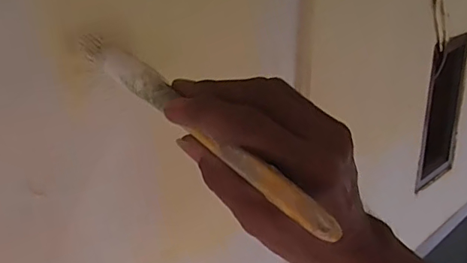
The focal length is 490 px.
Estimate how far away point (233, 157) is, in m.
0.250
